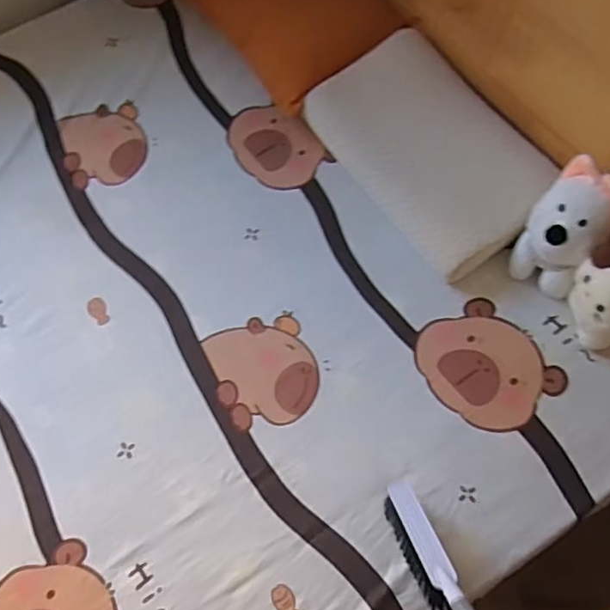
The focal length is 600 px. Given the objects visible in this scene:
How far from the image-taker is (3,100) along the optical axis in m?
1.238

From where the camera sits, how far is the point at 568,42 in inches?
37.61

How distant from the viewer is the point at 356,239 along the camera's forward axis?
111.9cm

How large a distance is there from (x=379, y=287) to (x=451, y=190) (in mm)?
206

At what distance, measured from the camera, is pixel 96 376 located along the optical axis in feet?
3.323

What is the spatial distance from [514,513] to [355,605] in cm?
27.6

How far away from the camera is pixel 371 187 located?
3.706ft

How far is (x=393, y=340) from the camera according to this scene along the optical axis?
1041mm

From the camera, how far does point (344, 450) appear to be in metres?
0.970

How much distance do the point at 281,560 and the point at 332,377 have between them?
0.305m

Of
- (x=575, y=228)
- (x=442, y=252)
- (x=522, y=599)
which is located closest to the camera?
(x=575, y=228)

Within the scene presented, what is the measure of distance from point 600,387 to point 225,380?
0.611 meters

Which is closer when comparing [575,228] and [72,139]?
[575,228]

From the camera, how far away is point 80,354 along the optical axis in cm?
103.3

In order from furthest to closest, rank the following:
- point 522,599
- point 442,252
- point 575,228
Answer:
1. point 522,599
2. point 442,252
3. point 575,228

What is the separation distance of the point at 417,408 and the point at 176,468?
1.325 feet

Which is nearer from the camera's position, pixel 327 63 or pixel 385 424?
pixel 385 424

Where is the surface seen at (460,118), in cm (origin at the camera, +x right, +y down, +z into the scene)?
(26.5, -31.9, 107.8)

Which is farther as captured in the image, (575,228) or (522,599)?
(522,599)

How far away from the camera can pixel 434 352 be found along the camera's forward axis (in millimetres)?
1030

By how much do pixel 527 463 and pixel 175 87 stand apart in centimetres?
98.6

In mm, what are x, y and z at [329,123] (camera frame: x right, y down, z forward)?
(44, -336, 1150)

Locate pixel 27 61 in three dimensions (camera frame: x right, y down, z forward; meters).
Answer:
(-0.588, -0.514, 1.280)
